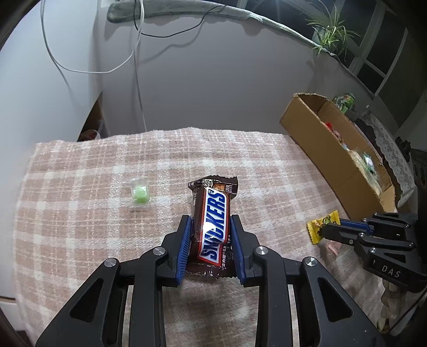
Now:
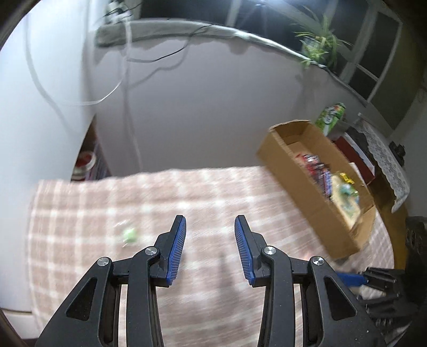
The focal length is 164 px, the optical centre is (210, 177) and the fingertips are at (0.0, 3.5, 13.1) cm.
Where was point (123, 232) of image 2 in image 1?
[132, 192]
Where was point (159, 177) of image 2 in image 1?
[179, 133]
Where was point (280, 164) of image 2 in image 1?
[305, 130]
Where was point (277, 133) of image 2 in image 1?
[302, 100]
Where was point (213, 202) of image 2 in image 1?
[240, 162]
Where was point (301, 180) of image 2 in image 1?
[332, 144]
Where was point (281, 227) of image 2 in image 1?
[312, 195]
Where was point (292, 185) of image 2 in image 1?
[318, 154]
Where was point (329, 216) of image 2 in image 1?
[361, 182]
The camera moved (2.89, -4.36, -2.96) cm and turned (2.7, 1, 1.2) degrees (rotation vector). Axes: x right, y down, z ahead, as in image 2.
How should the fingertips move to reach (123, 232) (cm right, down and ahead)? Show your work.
In image 1: (132, 192)
Lens distortion: too large to triangulate
Estimated depth ≈ 16.9 cm
Right of the camera ≈ -10.4 cm
Down from the camera ≈ 6.6 cm
Offset = (right, down, depth) - fingertips = (-10.4, 6.6, 16.9) - (0.0, 3.5, 13.1) = (-10.4, 3.1, 3.8) cm
Between the fingers? no
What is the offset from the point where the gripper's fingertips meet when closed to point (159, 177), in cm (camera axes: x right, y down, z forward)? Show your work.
In image 1: (179, 133)
Lens distortion: small
With the camera's turn undone = (179, 133) rotated by (-2.7, -1, -1.2) degrees = (176, 142)
Shift in y = 142 - 177 = -35 px
Pixels from centre = 142 - 177 = -35 px
Depth = (focal length × move down - pixels from centre × move ahead) / shift = (164 × (-4.36) - (-35) × (-2.96)) / (-35) = (-715.04 - 103.6) / (-35) = -818.64 / (-35) = 23.4 cm
Right of the camera ≈ -7.5 cm
Down from the camera ≈ 0.1 cm
Offset = (right, down, depth) - fingertips = (-7.5, 0.1, 23.4) - (0.0, 3.5, 13.1) = (-7.5, -3.4, 10.3) cm
Between the fingers? no
